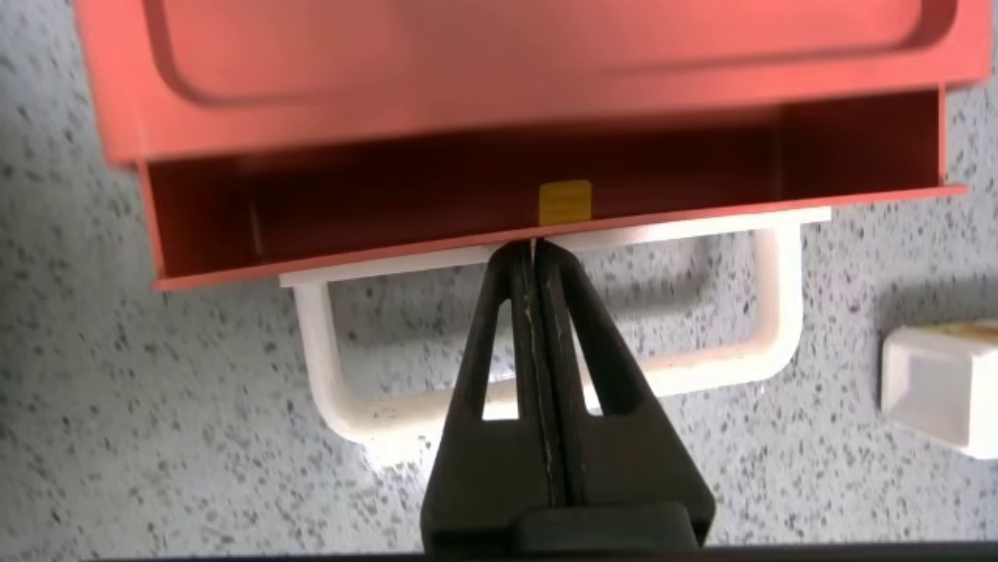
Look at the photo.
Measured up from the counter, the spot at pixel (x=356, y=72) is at 7.6 centimetres.
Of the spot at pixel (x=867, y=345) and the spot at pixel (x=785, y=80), the spot at pixel (x=785, y=80) is higher.
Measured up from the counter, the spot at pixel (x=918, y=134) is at 7.2 centimetres.
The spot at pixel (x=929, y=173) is 7.6 centimetres above the counter.
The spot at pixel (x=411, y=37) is 7.4 centimetres above the counter.
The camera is 18.2 centimetres above the counter.
